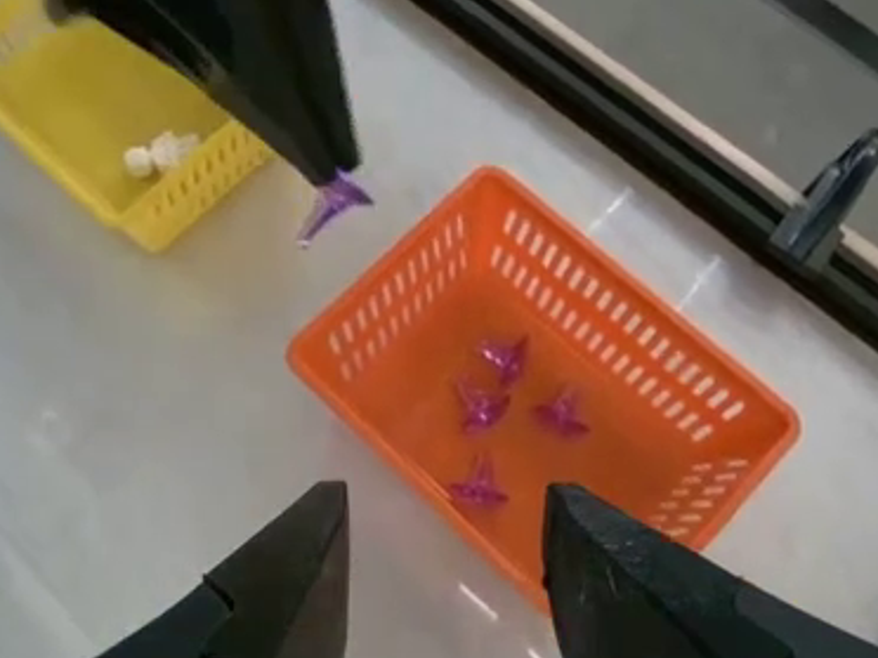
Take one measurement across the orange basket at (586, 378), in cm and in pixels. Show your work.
Real size ≈ 15.1 cm
Opposite edges: (388, 251), (705, 545)
Apparent size = sqrt((705 - 388)^2 + (545 - 251)^2) = 432 px
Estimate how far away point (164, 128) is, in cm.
36.2
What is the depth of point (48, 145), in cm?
35.9
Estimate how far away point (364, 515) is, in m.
0.316
